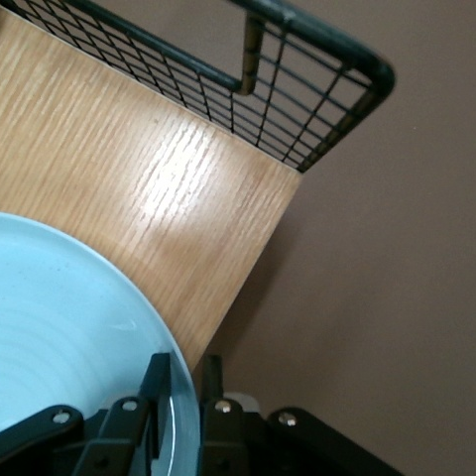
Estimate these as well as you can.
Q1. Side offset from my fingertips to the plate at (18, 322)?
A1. Roughly 2.9 in to the left.

